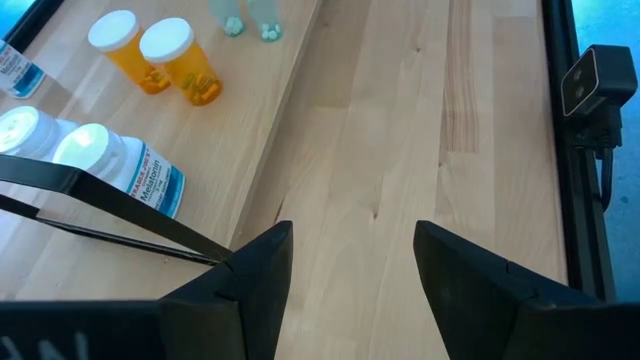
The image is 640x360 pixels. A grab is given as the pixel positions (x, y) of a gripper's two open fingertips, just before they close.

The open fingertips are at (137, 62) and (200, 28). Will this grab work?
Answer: No

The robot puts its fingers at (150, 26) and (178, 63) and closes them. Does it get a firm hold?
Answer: No

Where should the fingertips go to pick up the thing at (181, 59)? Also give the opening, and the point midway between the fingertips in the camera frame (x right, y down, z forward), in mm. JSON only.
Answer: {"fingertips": [[150, 83], [214, 43]], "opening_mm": 67, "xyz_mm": [-127, -108, 291]}

